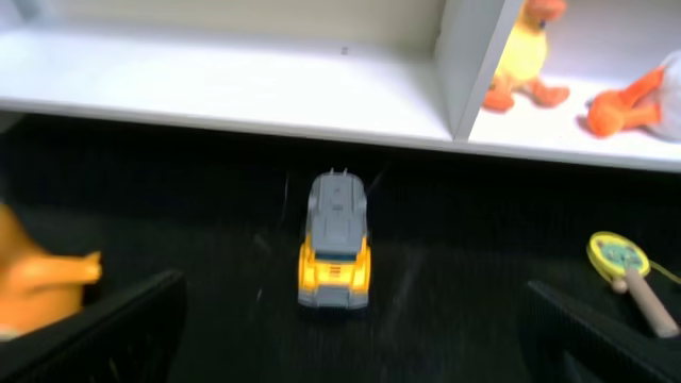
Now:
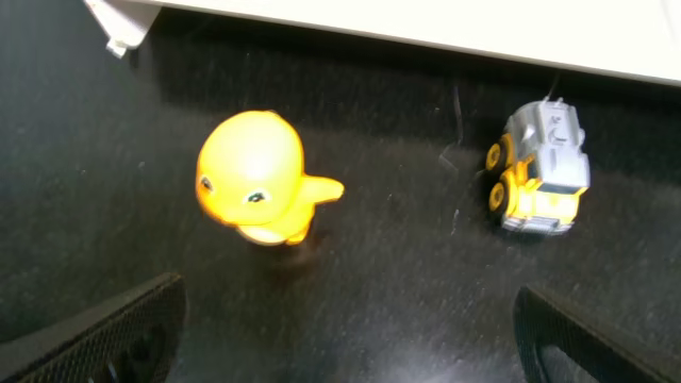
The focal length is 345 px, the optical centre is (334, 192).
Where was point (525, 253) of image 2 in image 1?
[329, 336]
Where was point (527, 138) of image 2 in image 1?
[311, 209]
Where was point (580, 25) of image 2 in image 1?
[365, 111]
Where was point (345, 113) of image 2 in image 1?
[169, 203]
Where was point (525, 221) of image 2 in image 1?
[315, 294]
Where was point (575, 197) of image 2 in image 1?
[362, 267]
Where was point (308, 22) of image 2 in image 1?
[114, 119]
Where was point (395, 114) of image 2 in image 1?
[220, 201]
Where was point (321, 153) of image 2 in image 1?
[130, 242]
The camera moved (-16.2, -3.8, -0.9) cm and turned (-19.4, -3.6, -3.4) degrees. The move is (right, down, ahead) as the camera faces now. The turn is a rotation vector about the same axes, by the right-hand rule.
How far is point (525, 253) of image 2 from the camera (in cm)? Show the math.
Same point in image 1: (329, 336)
Lens distortion: small
Without the rotation = (329, 336) rotated by (19.4, 3.6, 3.4) degrees = (346, 212)
Disparity in x = 346 - 525 = -179 px
Pixels from centre = 346 - 334 = 12 px
Depth = (focal length · move right - pixels from centre · move ahead) / disparity = (345 · (-16.2) - 12 · (-0.9)) / (-179) = (-5589 - (-10.8)) / (-179) = -5578.2 / (-179) = 31.2 cm
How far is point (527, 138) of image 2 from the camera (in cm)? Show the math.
Same point in image 1: (311, 209)
Lens distortion: small
Without the rotation = (311, 209) rotated by (19.4, 3.6, 3.4) degrees = (335, 89)
Disparity in x = 335 - 527 = -192 px
Pixels from centre = 335 - 334 = 1 px
Depth = (focal length · move right - pixels from centre · move ahead) / disparity = (345 · (-16.2) - 1 · (-0.9)) / (-192) = (-5589 - (-0.9)) / (-192) = -5588.1 / (-192) = 29.1 cm
